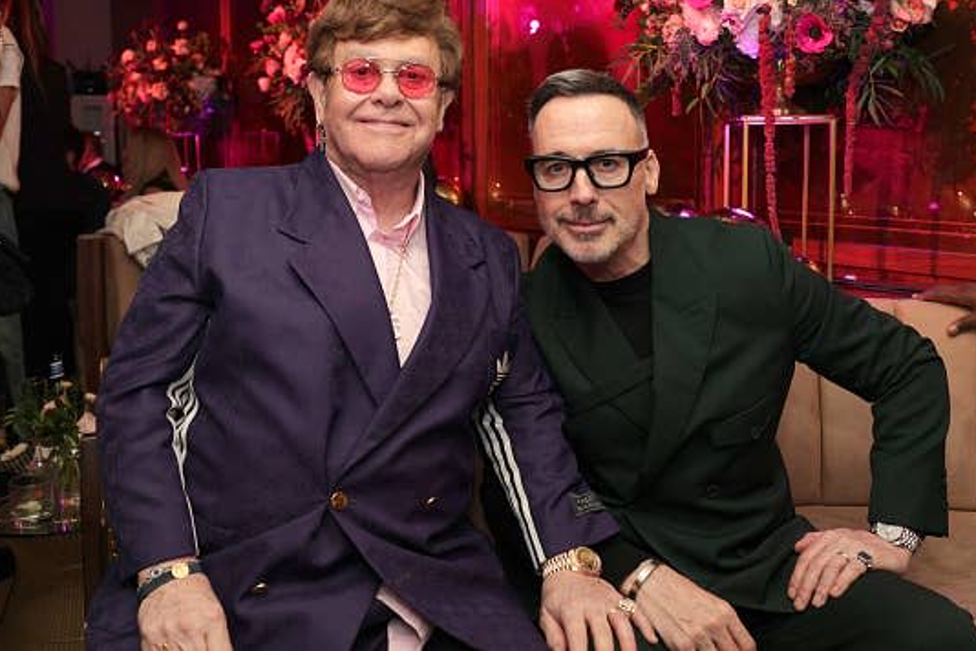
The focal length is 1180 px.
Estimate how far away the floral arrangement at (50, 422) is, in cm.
268.6
